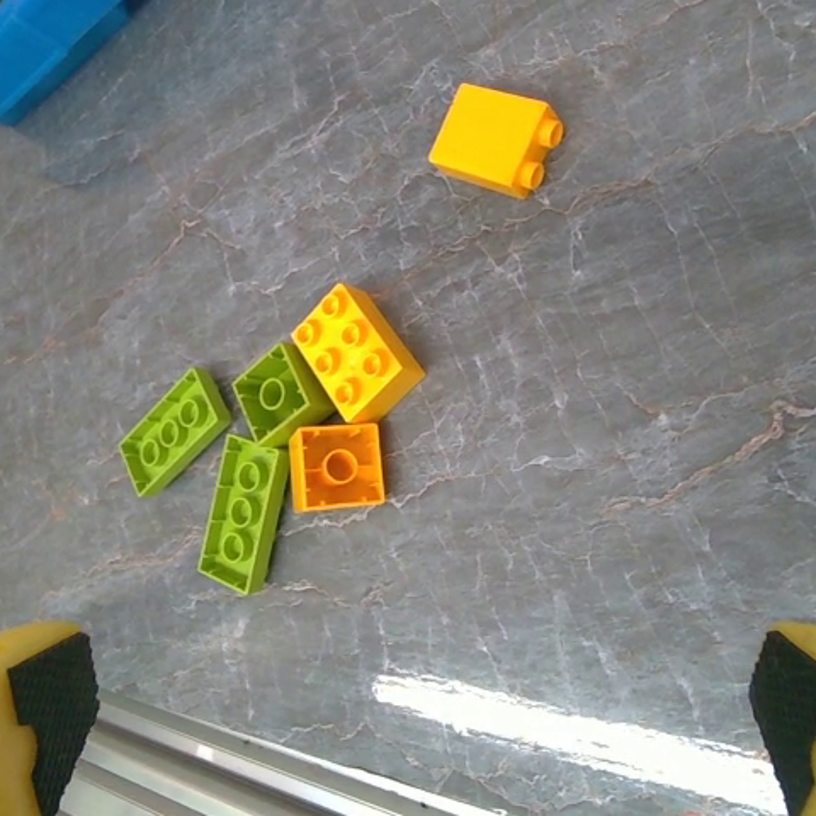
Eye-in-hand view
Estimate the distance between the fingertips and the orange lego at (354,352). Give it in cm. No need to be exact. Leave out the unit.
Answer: 18
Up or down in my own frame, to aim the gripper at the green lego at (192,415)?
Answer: down
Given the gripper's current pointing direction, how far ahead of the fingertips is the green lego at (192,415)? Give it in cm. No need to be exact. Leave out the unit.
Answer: 21
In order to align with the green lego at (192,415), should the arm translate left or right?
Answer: left
